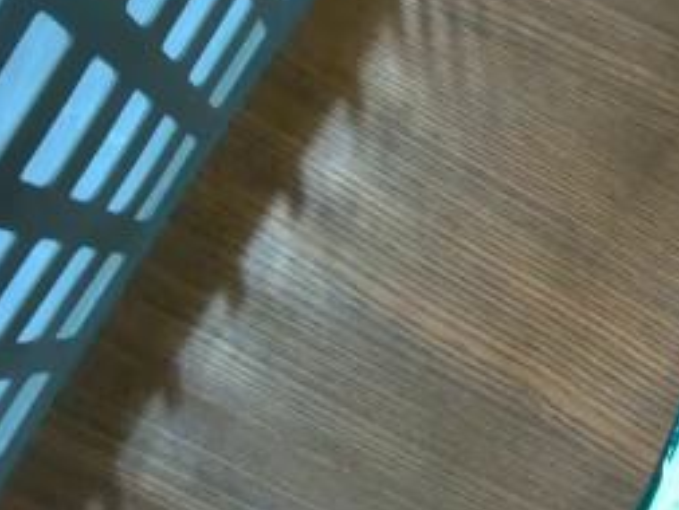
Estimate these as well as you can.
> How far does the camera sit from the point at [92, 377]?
0.298 metres
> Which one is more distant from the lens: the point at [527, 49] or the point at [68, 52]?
the point at [527, 49]
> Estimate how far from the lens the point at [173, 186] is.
0.255 metres
